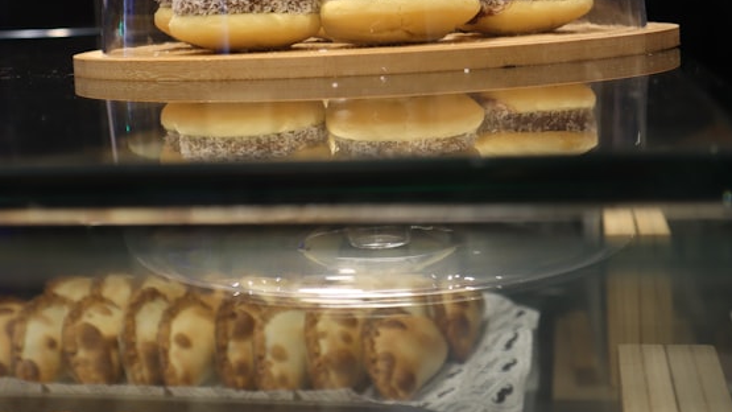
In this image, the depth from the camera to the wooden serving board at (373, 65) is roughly 0.744 m.
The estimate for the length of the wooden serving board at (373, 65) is 0.271 m.
